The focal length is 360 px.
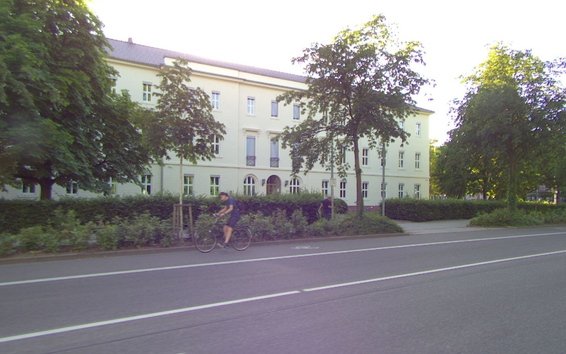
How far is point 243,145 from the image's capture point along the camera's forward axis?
37.1m

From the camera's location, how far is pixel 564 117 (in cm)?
2080

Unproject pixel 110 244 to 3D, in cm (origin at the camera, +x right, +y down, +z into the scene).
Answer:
(-512, 192, 1039)

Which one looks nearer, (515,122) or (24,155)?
(24,155)

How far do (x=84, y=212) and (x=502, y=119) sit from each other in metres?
22.2

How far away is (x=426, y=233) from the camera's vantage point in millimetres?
16464

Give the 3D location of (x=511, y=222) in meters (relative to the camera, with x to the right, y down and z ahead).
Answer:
(14.38, 2.77, 23.46)

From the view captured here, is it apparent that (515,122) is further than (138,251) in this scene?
Yes

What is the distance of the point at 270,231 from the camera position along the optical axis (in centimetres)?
1358

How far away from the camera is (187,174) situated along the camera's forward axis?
34.0 meters

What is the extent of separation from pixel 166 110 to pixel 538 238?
46.3 feet

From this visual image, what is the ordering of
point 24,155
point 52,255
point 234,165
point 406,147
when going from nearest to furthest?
1. point 52,255
2. point 24,155
3. point 234,165
4. point 406,147

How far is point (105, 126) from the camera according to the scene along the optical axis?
19.1 meters

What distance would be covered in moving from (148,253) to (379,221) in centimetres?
1106

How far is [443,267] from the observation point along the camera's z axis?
760 centimetres

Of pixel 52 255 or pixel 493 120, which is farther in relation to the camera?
pixel 493 120

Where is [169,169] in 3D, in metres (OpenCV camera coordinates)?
(-10.59, -0.64, 32.97)

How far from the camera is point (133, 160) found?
2280 centimetres

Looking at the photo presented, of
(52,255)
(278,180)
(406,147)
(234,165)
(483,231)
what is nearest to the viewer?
(52,255)

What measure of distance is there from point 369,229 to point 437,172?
1158 inches

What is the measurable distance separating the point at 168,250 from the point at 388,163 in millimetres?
40932

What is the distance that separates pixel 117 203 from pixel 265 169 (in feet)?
76.4

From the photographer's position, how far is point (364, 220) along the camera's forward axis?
16763mm
